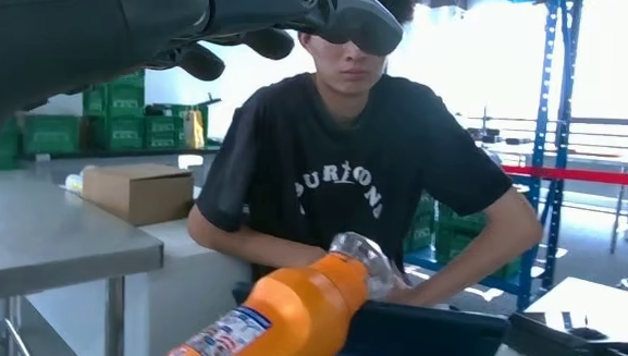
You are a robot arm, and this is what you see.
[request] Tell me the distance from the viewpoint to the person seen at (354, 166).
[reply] 876 millimetres
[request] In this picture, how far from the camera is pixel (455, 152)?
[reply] 906 millimetres
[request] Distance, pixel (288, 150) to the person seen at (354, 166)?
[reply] 125 millimetres
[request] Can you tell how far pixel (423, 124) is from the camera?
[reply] 904 millimetres
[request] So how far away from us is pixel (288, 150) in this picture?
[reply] 864 millimetres
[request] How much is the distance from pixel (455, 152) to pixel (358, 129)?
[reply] 195 millimetres
